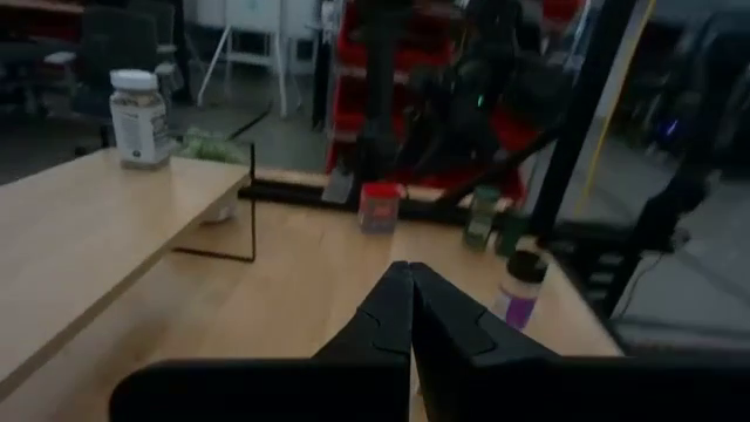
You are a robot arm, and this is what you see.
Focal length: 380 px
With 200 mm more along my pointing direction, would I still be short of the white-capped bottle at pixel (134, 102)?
Yes.
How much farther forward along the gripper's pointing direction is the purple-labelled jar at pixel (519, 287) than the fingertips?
0.293 m forward.
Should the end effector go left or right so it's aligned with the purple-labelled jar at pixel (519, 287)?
right
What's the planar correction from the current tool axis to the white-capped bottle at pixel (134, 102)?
Shift 0.279 m to the left and 0.030 m up.
